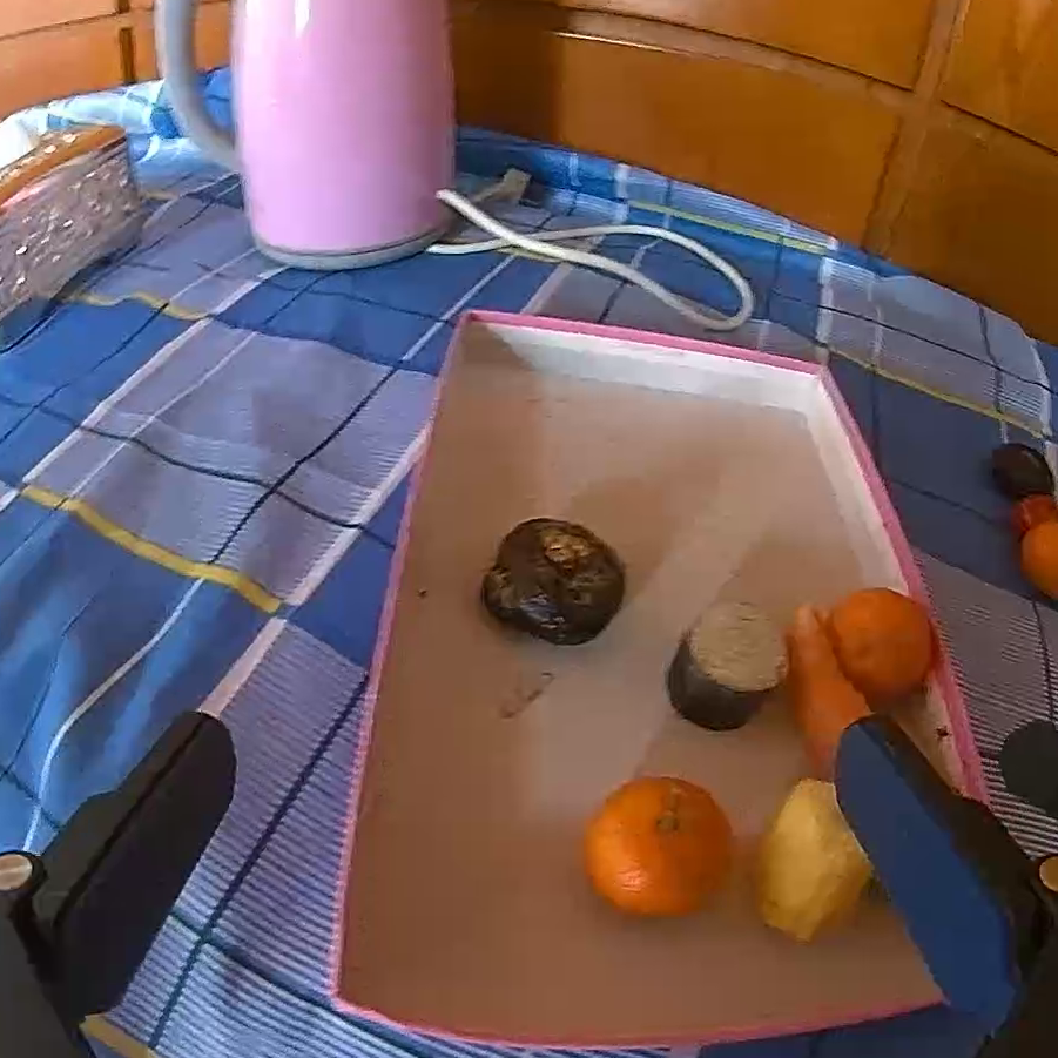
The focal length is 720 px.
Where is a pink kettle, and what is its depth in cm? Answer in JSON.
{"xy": [345, 73], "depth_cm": 35.7}
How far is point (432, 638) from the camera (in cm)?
24.1
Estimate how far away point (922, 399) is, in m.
0.405
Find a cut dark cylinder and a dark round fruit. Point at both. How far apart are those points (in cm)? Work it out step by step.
Cut dark cylinder: at (728, 665), depth ~ 21.4 cm
Dark round fruit: at (552, 580), depth ~ 23.5 cm
Difference across the image ~ 6.0 cm
Depth difference = 23.5 - 21.4 = 2.1 cm
Distance = sqrt(difference across the image**2 + depth difference**2) = sqrt(6.0**2 + 2.1**2) = 6.4 cm
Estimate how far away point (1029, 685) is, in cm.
25.3
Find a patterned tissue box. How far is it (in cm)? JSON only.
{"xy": [9, 234], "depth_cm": 33.7}
